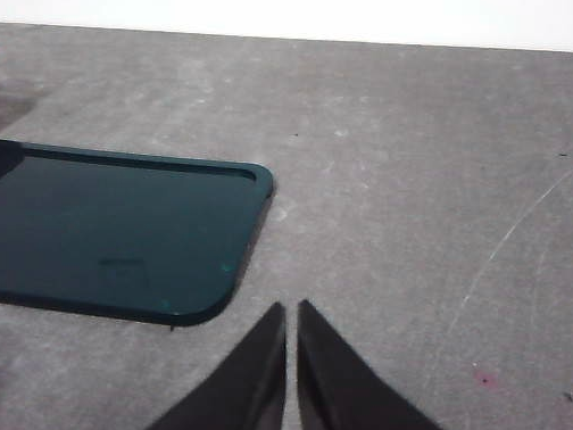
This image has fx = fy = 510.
Now find how far the spot at pixel (545, 87) is from the spot at pixel (422, 261). (Unit: metres) Format: JSON
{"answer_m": 0.348}

the depth at the spot at pixel (318, 203) (metres)? Format: JSON
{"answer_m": 0.372}

Please report the distance between the lens and the spot at pixel (254, 300). (Unit: metres) Format: JSON
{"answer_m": 0.291}

Find the distance between the spot at pixel (65, 368) and the spot at pixel (54, 259). (Unit: metres) Format: JSON
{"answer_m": 0.084}

How far back from the lens is the spot at pixel (545, 87) (metres)? Format: JSON
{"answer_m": 0.552}

